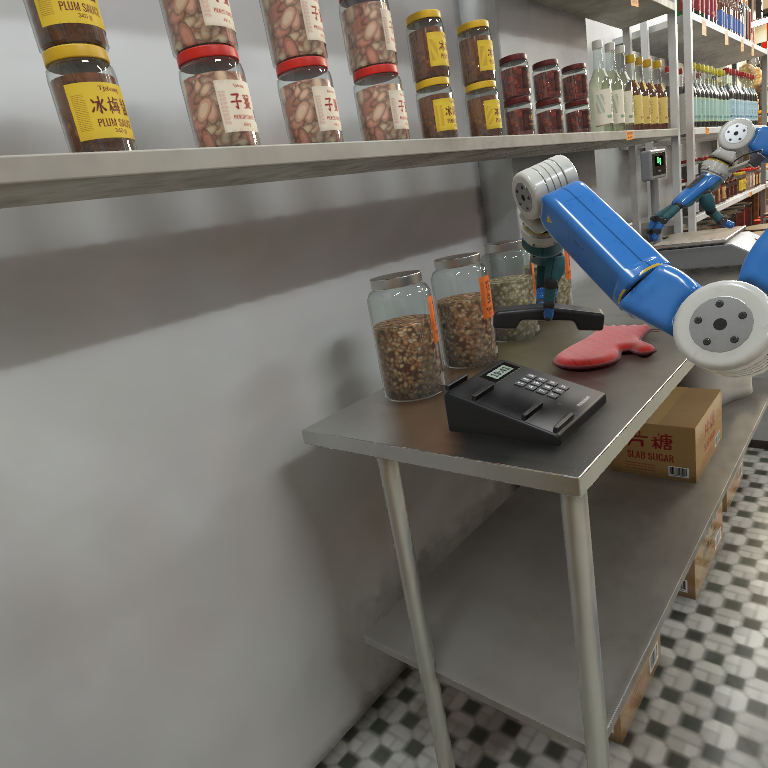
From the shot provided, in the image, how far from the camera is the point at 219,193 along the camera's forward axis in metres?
1.094

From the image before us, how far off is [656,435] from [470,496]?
0.590 m

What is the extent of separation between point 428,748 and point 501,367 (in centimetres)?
99.2

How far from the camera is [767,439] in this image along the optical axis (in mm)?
2416

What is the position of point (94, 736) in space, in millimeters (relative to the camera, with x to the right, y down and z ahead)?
(-503, 612, 975)

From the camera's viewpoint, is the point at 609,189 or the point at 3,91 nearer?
the point at 3,91

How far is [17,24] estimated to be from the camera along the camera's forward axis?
831 millimetres

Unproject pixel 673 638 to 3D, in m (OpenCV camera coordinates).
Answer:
(0.803, 0.706, 1.555)

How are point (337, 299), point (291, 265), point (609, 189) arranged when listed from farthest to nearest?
point (609, 189) > point (337, 299) > point (291, 265)

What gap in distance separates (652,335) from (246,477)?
959 mm

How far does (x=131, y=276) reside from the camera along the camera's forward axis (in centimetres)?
97.7

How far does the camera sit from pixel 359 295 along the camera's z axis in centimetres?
139.9

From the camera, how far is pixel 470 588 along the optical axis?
4.351 feet

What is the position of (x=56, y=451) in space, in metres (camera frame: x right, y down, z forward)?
(-0.528, 0.109, 0.904)

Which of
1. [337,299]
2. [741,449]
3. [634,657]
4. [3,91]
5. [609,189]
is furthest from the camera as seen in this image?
[609,189]

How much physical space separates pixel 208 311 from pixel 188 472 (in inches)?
12.34

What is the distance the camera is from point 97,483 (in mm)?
954

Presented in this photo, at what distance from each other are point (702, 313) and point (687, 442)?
111.2 cm

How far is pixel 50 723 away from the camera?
920 millimetres

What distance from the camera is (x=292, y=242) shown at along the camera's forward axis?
123.4cm

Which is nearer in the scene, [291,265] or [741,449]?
[291,265]

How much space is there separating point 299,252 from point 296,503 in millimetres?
568

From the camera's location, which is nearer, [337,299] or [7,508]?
[7,508]
